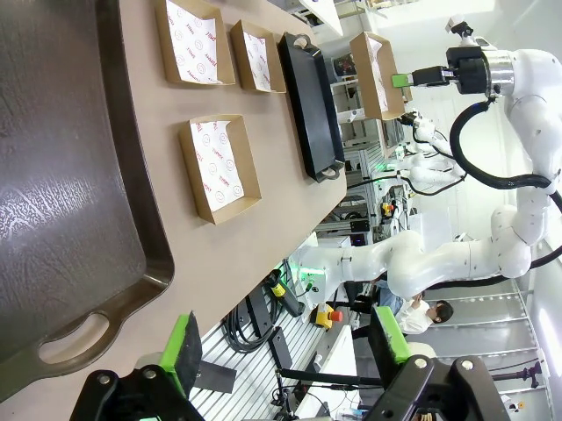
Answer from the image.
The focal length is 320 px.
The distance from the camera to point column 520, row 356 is 2531 millimetres.
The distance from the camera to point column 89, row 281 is 271 millimetres.
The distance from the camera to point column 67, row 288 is 248 millimetres.
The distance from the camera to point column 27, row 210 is 218 millimetres.
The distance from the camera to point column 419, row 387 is 78 millimetres.
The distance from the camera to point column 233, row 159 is 510 millimetres.
